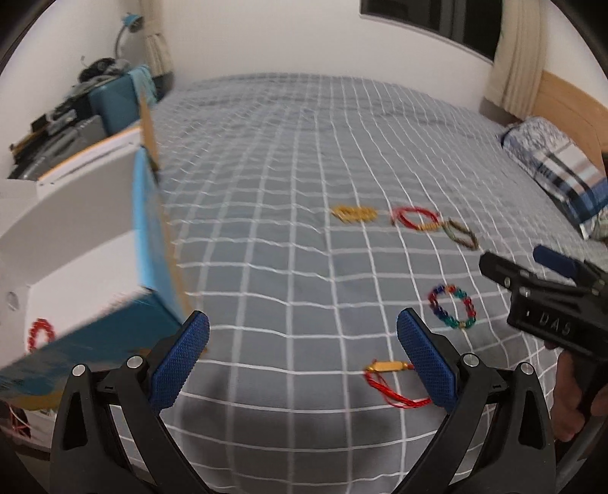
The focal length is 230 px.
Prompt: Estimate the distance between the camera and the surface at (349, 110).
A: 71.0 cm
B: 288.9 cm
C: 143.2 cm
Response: A

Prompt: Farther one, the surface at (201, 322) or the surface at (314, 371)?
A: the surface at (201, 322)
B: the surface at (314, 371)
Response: B

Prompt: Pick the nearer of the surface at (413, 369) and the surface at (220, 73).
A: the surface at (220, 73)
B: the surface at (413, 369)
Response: B

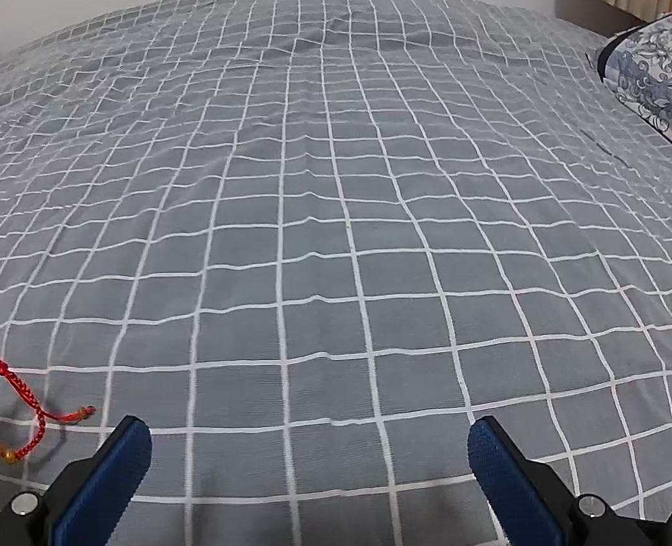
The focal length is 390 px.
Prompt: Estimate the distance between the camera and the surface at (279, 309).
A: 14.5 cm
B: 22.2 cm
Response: B

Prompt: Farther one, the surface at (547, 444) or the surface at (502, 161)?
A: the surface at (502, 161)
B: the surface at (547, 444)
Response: A

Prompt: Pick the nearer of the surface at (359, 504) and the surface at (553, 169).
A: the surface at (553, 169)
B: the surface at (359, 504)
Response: B

